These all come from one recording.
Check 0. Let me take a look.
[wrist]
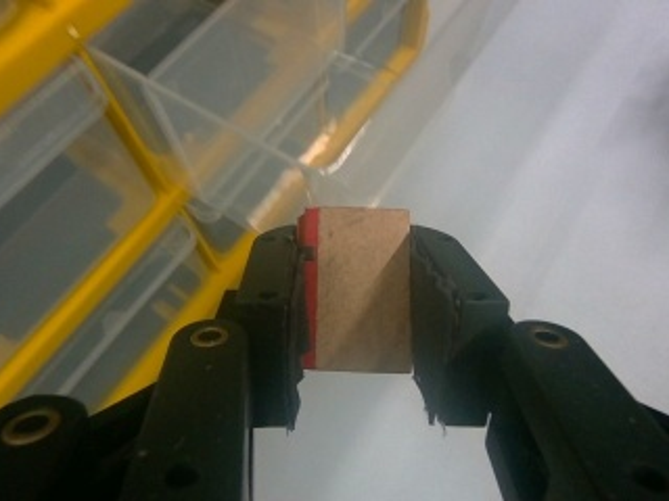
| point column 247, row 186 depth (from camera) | 15.6 centimeters. |
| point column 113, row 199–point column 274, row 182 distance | 8.3 centimeters. |
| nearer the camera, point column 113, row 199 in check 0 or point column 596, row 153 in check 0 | Point column 113, row 199 in check 0. |
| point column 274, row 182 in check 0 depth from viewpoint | 14.1 centimeters. |
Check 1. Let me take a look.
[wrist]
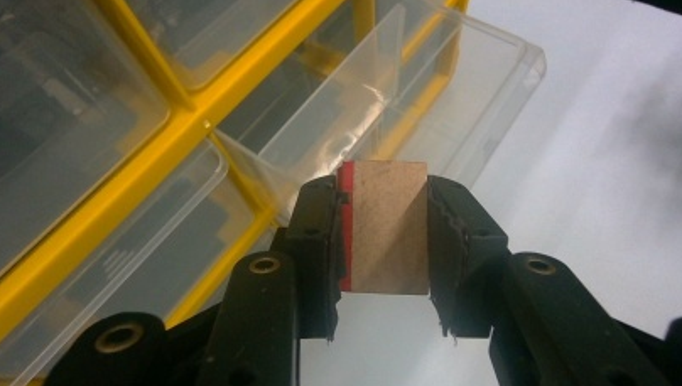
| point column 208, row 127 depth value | 14.8 centimeters. |
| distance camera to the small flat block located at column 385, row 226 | 9.1 centimeters. |
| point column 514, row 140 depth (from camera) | 36.9 centimeters. |
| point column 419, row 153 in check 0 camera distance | 36.1 centimeters. |
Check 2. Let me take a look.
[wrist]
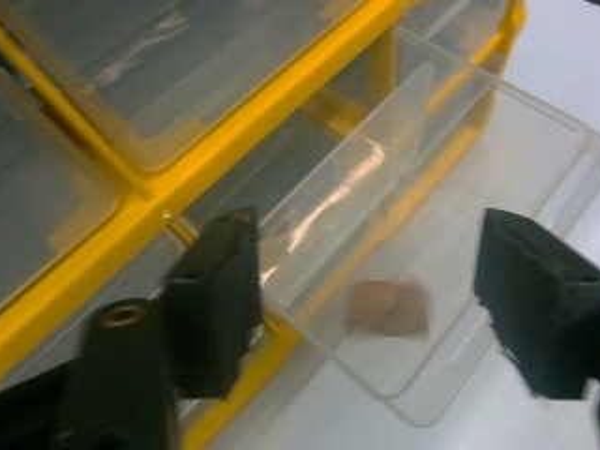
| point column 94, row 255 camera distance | 12.2 centimeters. |
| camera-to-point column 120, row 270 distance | 13.0 centimeters. |
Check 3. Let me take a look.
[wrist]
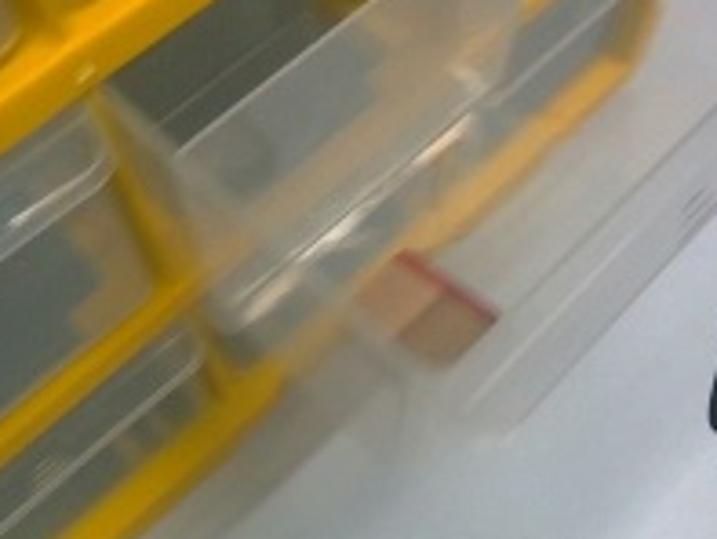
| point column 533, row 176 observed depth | 38.1 centimeters. |
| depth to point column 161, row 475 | 29.2 centimeters. |
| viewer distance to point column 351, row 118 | 20.0 centimeters. |
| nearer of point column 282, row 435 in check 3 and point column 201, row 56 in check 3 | Point column 201, row 56 in check 3. |
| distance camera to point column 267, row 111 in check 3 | 17.0 centimeters. |
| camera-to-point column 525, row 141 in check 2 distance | 35.6 centimeters. |
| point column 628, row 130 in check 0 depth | 36.6 centimeters. |
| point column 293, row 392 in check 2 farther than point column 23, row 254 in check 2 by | 18.1 centimeters. |
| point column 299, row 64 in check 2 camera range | 14.0 centimeters. |
